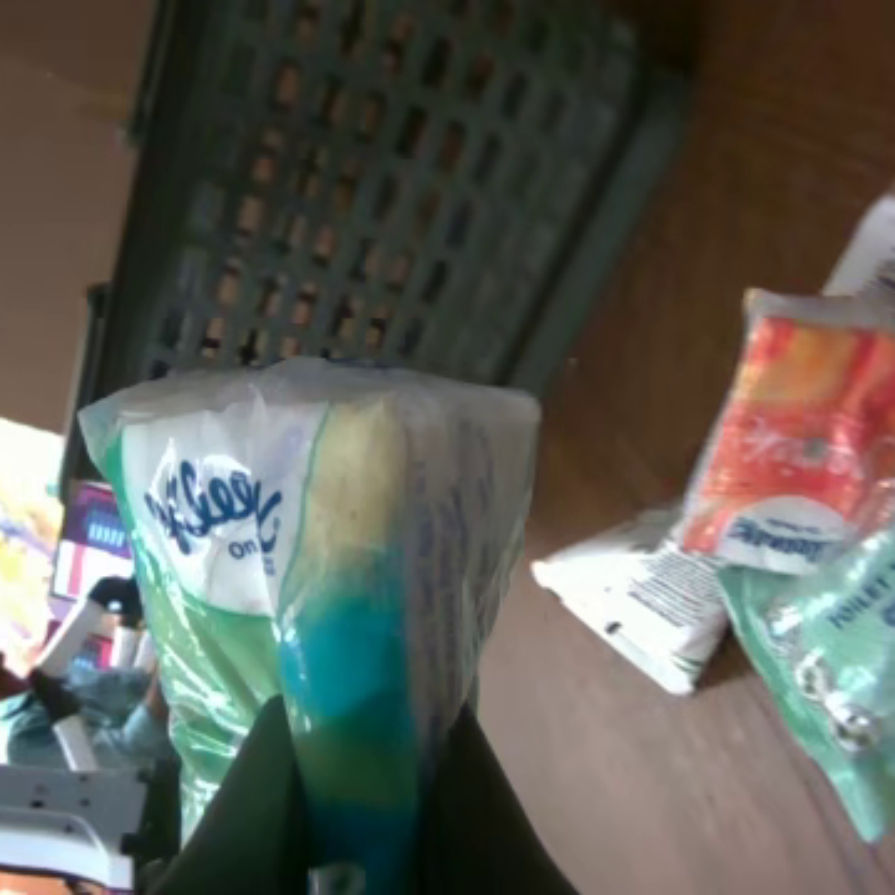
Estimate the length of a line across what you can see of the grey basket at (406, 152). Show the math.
True span ≈ 29.1 cm
Edges: (130, 202), (645, 202)
Apparent span = 645 - 130 = 515 px
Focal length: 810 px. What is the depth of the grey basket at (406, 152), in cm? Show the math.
Distance = focal length · true span / apparent span = 810 · 29.1 / 515 = 45.8 cm
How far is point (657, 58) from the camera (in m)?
0.45
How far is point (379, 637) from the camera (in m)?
0.07
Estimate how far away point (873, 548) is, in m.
0.20
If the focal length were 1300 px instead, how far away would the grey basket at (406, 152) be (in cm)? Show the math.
Distance = focal length · true span / apparent span = 1300 · 29.1 / 515 = 73.5 cm
